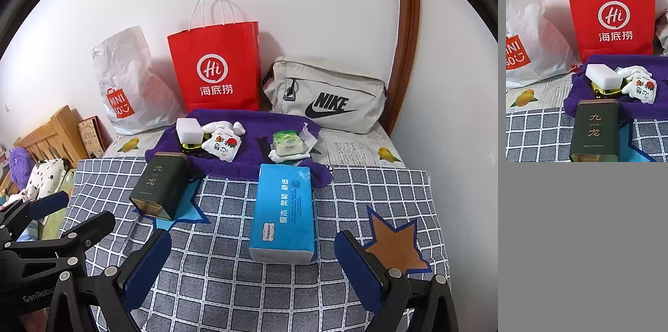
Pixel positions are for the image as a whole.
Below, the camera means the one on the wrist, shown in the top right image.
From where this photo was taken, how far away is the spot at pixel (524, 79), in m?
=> Approximately 0.510 meters.
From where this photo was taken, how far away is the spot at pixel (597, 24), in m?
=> Approximately 0.488 meters.
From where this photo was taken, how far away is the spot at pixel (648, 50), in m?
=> Approximately 0.521 meters.
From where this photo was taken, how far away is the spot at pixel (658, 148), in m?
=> Approximately 0.297 meters.
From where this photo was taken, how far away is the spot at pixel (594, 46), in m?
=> Approximately 0.532 meters.
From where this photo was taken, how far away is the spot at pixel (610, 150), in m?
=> Approximately 0.253 meters.
